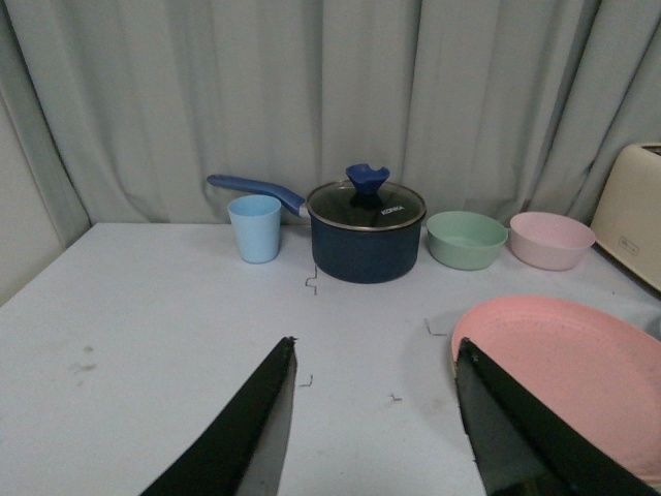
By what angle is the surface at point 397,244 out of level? 85°
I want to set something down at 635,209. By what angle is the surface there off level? 88°
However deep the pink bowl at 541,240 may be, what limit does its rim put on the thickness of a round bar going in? 0.106 meters
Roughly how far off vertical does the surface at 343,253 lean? 5°
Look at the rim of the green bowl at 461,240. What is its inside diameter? 0.107 meters
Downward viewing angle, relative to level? 30°
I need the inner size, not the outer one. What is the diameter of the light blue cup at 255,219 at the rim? 0.066 meters
